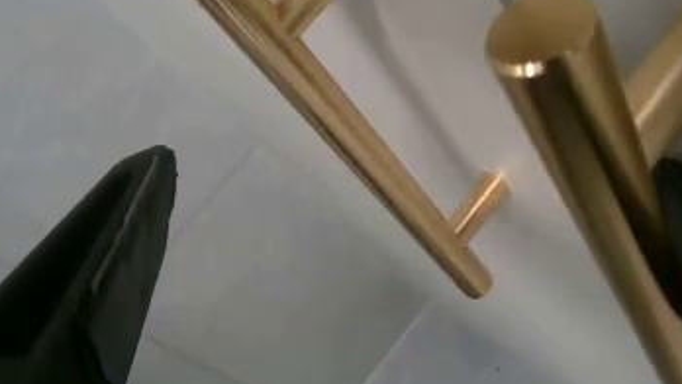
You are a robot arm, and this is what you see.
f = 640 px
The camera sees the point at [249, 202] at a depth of 67 cm.
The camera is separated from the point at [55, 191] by 54 cm.
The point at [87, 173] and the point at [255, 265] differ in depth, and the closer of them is the point at [87, 173].
